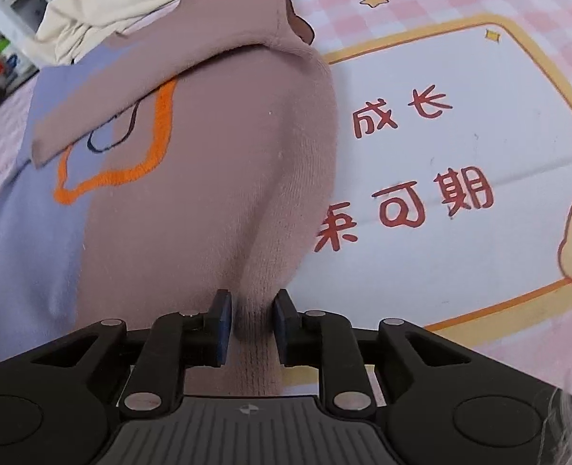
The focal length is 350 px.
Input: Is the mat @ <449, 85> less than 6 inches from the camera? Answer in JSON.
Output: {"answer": false}
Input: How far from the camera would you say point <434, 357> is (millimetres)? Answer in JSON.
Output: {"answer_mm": 78}
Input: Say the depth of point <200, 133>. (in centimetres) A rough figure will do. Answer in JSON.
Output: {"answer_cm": 24}
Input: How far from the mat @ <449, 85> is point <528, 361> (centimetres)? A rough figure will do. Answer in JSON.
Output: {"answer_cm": 16}
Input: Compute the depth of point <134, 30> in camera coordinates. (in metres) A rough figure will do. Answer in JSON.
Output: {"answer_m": 0.41}
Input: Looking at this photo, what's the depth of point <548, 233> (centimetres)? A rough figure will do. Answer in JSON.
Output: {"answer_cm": 14}
